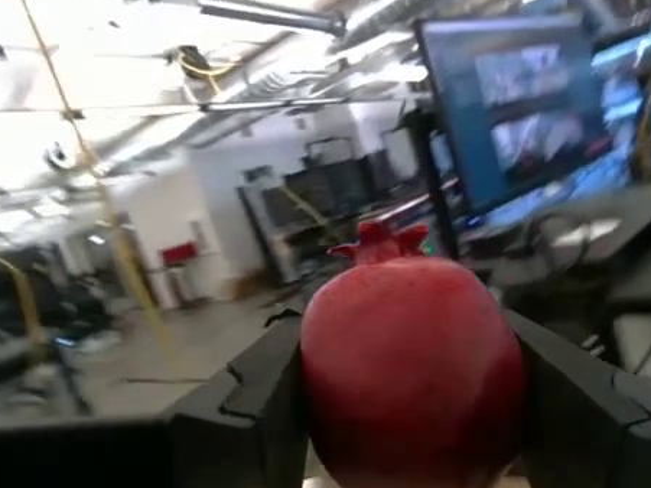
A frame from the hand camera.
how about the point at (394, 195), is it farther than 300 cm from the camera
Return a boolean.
True

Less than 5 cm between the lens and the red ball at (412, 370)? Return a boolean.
False

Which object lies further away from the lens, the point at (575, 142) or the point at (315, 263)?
The point at (315, 263) is further.

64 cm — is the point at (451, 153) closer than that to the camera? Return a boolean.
False

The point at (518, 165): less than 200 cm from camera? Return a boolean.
True

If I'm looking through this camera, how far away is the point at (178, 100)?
Depth: 494.9 cm.

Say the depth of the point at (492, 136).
About 102.0 cm.

